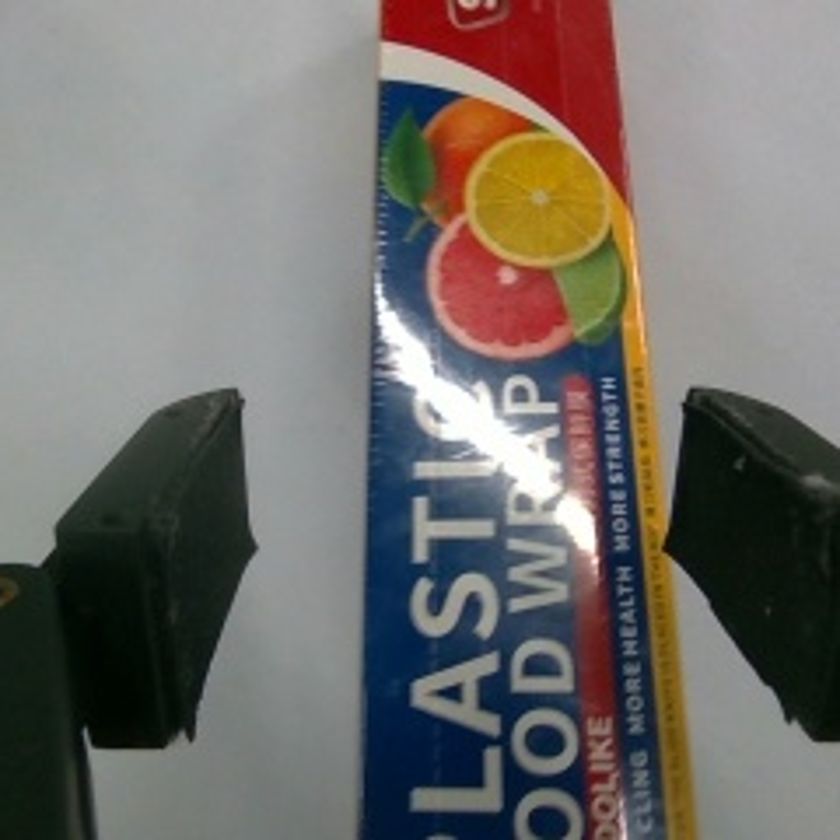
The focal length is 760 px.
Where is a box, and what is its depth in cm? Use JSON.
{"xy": [526, 740], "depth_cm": 11.9}
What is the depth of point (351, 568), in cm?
18.3
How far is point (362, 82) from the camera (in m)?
0.232
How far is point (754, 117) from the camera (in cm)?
22.1
